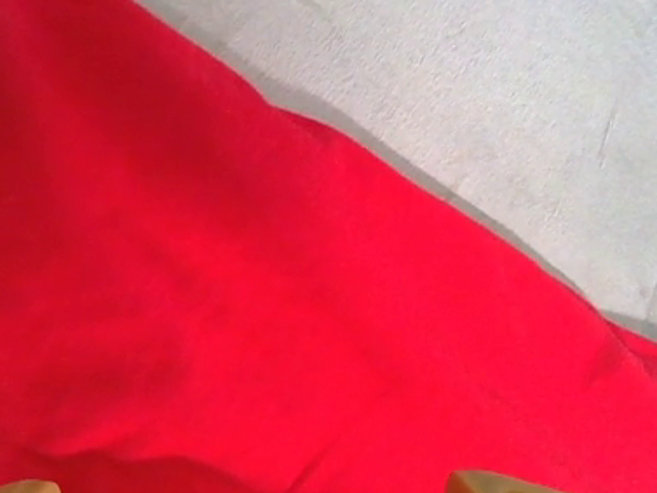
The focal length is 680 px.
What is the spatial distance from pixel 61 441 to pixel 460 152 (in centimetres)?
12.9

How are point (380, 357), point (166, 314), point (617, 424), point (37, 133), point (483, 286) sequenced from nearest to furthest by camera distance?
point (37, 133) → point (166, 314) → point (380, 357) → point (483, 286) → point (617, 424)

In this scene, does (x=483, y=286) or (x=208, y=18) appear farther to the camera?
(x=483, y=286)

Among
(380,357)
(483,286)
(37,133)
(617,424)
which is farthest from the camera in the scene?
(617,424)

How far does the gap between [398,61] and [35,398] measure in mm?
118

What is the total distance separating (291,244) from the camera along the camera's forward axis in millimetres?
155

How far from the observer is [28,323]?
123mm

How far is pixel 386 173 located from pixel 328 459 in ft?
0.24

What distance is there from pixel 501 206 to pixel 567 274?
44 mm

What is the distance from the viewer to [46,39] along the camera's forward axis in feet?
0.39

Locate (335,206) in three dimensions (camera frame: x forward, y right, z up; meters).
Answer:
(0.160, 0.001, 0.009)

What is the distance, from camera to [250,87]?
0.14m

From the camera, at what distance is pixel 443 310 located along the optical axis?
19.4 cm

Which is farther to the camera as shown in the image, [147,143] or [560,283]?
[560,283]

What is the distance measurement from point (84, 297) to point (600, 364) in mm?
181

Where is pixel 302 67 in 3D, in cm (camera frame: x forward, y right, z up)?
(15.9, -0.6, 4.2)

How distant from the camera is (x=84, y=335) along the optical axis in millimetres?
130

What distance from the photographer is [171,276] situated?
14.0 centimetres

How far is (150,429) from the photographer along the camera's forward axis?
14.0cm

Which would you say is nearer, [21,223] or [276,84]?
[21,223]

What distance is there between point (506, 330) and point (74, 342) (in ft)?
0.43

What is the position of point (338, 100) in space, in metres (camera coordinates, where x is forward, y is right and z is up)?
(0.167, 0.002, 0.035)

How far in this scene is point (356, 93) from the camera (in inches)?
6.70
